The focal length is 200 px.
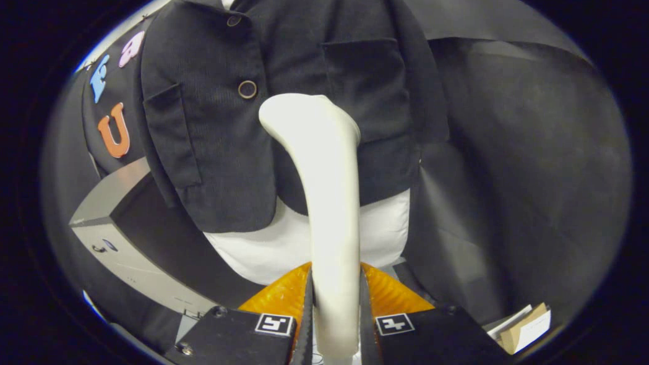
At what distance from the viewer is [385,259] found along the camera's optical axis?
292 millimetres

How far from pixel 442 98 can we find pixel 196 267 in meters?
0.551

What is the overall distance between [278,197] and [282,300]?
0.175m

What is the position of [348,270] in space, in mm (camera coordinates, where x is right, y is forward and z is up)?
(13, 110, -62)

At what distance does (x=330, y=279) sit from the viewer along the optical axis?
106mm

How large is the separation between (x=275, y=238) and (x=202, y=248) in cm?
21.6

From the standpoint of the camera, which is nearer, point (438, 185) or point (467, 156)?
point (467, 156)

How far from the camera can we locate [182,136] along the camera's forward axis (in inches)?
7.51

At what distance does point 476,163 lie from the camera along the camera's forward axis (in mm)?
390

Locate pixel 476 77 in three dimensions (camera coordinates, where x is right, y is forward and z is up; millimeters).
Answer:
(315, 268, 263)

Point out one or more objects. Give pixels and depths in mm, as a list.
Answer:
- garment steamer (330, 207): 126 mm
- dark corduroy jacket (285, 83): 184 mm
- white shirt (273, 250): 273 mm

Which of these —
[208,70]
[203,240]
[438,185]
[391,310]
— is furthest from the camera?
[438,185]

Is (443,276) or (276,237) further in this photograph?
(443,276)

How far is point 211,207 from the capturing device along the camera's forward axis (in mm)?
236

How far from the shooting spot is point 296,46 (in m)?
0.165

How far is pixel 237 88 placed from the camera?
0.177 meters

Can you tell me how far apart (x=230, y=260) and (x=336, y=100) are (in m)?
0.317

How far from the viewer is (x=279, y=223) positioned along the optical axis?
259mm
